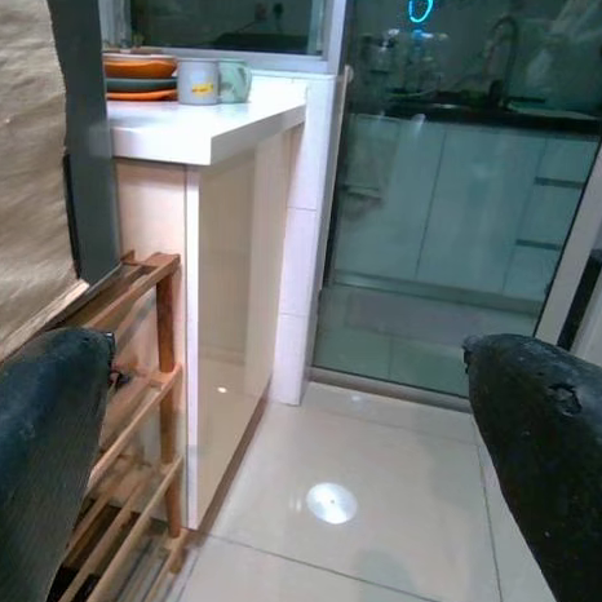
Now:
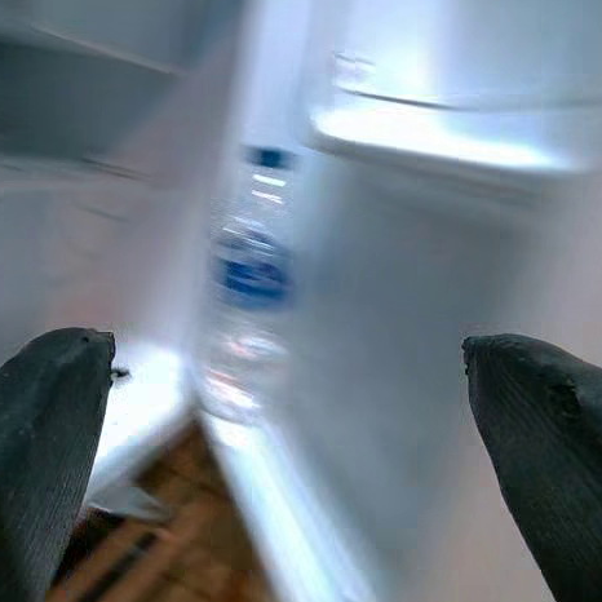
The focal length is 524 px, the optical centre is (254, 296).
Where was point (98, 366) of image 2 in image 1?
on the gripper
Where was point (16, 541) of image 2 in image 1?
on the gripper
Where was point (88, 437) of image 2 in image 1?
on the gripper
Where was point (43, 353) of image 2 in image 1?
on the gripper
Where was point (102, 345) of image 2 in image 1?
on the gripper
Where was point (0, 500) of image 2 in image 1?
on the gripper
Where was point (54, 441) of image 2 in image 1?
on the gripper
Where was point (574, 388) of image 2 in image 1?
on the gripper
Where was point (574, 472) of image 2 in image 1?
on the gripper
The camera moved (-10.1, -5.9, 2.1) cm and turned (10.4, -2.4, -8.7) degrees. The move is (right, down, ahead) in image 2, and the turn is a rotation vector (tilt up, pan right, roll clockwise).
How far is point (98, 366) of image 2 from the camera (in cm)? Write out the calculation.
In image 1: it moves with the camera, so can't triangulate
Depth ≈ 9.1 cm
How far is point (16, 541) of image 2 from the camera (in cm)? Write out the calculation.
In image 1: it moves with the camera, so can't triangulate
Depth ≈ 6.3 cm
